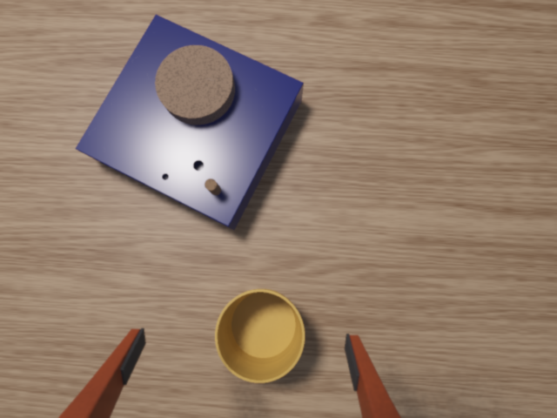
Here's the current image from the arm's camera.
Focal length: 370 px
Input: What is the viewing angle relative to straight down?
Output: 8 degrees
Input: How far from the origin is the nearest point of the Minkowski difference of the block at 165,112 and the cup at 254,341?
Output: 4.1 cm
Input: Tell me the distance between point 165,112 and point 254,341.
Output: 15.8 cm
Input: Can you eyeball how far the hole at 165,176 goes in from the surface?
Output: 0.5 cm
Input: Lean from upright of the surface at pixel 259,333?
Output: 90 degrees
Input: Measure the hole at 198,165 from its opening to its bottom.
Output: 0.8 cm
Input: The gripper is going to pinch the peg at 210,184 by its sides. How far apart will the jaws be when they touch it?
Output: 0.7 cm
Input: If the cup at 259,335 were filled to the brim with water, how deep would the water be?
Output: 3.7 cm
